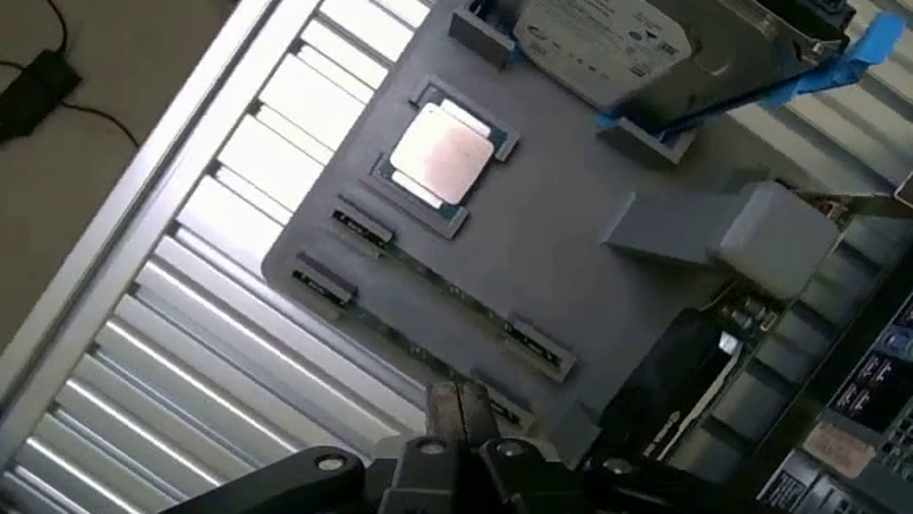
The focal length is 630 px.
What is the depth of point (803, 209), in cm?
18.8
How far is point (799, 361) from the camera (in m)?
0.334
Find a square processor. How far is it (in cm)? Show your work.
Position in the image: (443, 152)
Edge pixels: (409, 128), (478, 173)
Size in the image = sqrt((478 - 409)**2 + (173 - 128)**2) = 82 px
Physical size ~ 4.1 cm
Distance from the camera = focal length * physical size / size in the image = 630 * 4.1 / 82 = 31.5 cm
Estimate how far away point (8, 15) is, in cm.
118.2
